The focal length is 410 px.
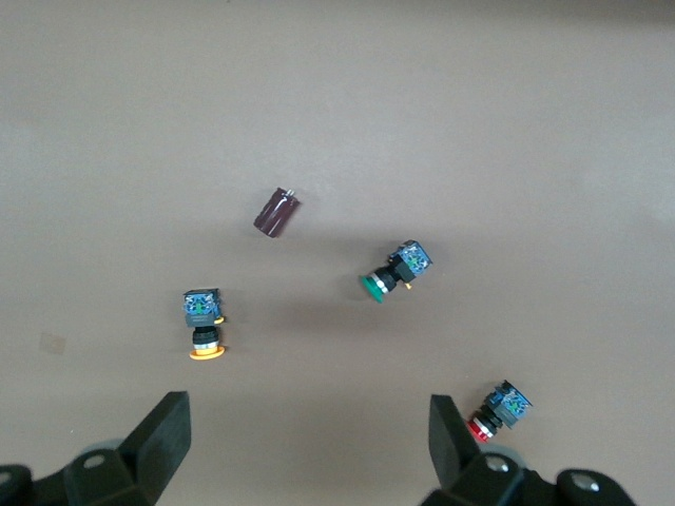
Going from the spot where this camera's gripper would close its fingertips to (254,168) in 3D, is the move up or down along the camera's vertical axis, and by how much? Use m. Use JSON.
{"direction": "up", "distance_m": 0.159}

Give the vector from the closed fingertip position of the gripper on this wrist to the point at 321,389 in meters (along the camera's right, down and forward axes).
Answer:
(-0.013, 0.109, 0.346)

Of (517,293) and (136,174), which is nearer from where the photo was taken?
(136,174)

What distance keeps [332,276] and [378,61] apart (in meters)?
0.250

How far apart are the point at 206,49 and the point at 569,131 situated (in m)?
0.424

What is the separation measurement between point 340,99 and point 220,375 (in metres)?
0.360

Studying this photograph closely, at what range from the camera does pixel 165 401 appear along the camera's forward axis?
0.459 feet

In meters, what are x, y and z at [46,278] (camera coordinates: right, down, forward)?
(-0.348, 0.029, 0.480)

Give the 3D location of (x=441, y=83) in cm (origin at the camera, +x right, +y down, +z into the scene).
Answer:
(11.5, -19.4, 46.0)

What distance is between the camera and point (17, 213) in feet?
1.535

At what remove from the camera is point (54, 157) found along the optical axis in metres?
0.460

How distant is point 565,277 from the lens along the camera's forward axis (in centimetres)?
49.7

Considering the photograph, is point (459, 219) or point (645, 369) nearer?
point (459, 219)

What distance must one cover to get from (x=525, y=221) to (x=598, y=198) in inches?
3.61

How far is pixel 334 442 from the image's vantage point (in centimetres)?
52.0

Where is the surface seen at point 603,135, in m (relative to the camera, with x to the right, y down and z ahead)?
(0.309, -0.140, 0.474)

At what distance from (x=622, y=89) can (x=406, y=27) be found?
0.854 ft

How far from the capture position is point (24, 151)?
0.458 m

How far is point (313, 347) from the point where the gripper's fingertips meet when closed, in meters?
0.343

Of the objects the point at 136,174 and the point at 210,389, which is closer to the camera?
the point at 136,174

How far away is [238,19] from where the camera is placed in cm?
44.4

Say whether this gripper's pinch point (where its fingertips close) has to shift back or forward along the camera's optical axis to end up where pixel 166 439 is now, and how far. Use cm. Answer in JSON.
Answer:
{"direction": "back", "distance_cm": 3.5}

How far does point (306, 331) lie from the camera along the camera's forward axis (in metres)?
0.498

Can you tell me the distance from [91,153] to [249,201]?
0.613ft

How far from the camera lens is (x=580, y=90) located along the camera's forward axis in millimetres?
465
